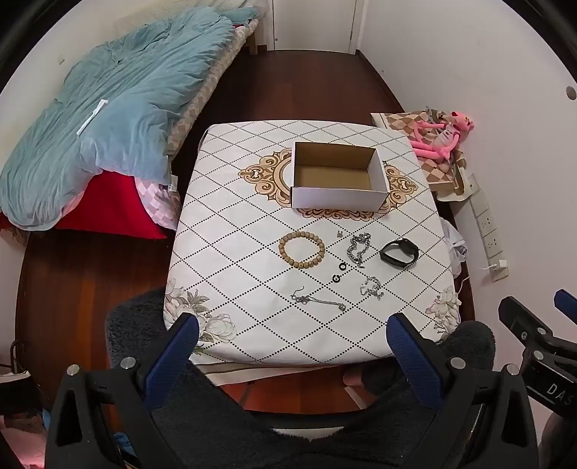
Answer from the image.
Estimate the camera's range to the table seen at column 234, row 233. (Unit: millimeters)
428 mm
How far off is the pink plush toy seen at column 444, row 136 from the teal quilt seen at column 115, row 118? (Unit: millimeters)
1163 mm
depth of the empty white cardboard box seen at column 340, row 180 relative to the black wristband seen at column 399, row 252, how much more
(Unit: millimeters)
69 mm
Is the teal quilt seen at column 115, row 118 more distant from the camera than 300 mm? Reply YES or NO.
YES
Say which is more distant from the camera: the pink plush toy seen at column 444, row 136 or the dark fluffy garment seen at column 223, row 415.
the pink plush toy
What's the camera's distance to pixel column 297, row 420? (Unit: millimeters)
315 mm
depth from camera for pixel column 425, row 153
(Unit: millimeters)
826 mm
